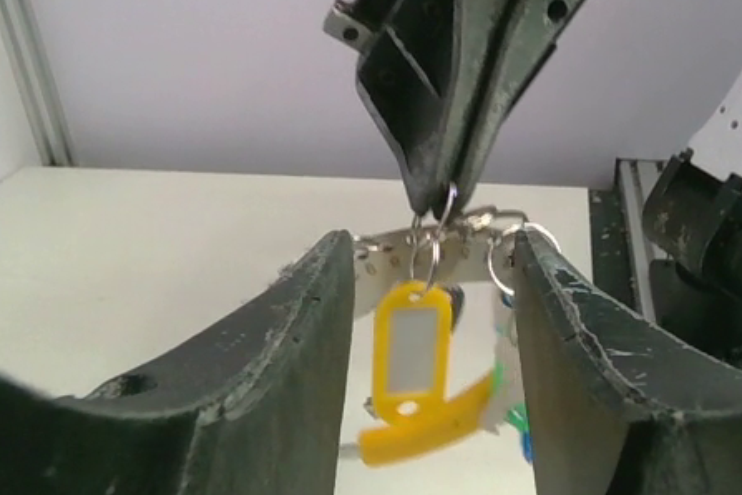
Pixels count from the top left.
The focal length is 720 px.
Distance from the claw tips to the yellow tag at x=414, y=308 is estimated at 5 cm.
